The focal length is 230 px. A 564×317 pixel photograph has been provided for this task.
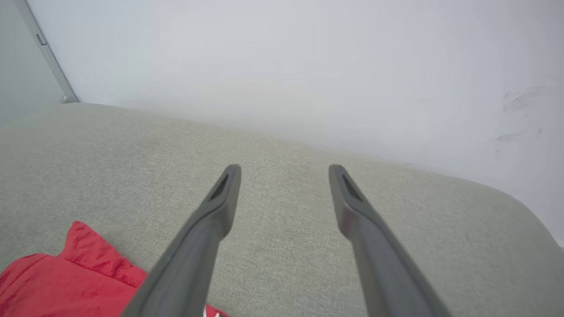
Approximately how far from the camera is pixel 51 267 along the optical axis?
8.09 inches

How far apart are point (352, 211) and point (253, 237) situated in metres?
0.22

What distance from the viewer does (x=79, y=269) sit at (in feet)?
0.69

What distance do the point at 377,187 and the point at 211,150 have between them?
298 mm

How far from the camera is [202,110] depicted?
0.70 meters

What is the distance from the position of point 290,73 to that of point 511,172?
605mm

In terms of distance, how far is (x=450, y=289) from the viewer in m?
0.24

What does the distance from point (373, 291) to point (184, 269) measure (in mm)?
54

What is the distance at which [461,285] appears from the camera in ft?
0.81

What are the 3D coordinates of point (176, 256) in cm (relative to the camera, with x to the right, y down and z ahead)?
(-3.0, 2.8, 6.3)

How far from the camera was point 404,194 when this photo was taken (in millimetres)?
357

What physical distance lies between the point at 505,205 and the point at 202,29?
73.2 centimetres

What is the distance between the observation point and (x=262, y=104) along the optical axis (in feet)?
2.05

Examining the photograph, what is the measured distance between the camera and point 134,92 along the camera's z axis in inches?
29.48

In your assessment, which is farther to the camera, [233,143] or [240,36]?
[240,36]

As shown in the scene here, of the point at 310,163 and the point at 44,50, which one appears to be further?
the point at 44,50

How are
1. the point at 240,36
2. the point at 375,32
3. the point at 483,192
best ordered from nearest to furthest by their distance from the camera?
the point at 483,192 → the point at 375,32 → the point at 240,36

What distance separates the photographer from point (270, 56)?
0.54m

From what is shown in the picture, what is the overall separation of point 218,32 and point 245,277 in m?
0.55

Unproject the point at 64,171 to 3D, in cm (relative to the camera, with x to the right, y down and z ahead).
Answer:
(-35.2, 2.2, 34.6)

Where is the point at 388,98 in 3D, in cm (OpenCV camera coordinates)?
(25.0, -14.2, 52.2)

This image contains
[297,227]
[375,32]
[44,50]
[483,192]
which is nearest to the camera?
[297,227]

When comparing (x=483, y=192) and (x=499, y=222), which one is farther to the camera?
(x=483, y=192)
